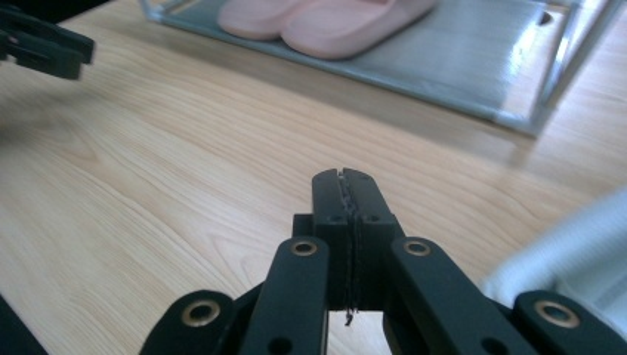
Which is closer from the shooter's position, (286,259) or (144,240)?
(286,259)

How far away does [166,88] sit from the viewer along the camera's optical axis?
0.331 meters

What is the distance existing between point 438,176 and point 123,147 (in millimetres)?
260

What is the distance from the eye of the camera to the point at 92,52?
293 millimetres

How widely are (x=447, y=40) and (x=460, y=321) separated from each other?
363 millimetres

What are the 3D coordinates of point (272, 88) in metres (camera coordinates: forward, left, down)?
(0.318, 0.040, -0.088)

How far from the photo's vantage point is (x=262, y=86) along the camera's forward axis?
320 millimetres

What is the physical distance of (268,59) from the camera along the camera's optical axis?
35.2cm

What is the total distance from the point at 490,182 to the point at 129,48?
1.383 feet

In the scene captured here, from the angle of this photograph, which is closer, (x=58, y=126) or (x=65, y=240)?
(x=65, y=240)

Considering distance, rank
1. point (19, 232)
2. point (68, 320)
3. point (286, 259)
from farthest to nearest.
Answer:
point (19, 232)
point (68, 320)
point (286, 259)

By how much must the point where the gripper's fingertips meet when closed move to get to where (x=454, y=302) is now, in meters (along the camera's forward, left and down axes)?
(-0.057, -0.016, 0.015)

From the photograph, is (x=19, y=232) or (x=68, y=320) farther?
(x=19, y=232)

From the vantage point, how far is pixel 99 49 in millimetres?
396

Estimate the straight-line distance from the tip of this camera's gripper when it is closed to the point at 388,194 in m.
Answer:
0.123

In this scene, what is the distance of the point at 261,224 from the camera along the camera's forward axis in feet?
0.715

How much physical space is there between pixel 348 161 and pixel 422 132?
69 mm

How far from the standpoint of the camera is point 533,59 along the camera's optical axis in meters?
0.315

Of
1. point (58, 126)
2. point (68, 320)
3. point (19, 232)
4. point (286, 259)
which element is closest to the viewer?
point (286, 259)

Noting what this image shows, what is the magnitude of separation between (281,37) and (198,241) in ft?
0.760

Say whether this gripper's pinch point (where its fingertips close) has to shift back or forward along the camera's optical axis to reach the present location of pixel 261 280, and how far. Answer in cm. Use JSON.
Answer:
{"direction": "forward", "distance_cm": 8.0}

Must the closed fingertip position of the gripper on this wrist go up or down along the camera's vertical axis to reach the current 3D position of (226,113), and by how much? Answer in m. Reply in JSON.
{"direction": "up", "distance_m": 0.066}

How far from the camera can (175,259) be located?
20.5 cm

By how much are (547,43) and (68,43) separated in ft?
1.519

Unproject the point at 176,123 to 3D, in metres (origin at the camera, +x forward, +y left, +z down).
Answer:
(0.293, 0.124, -0.049)

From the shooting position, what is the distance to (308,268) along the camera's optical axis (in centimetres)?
6.5

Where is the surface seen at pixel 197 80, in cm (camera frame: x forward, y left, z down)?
(33.5, 12.1, -10.1)
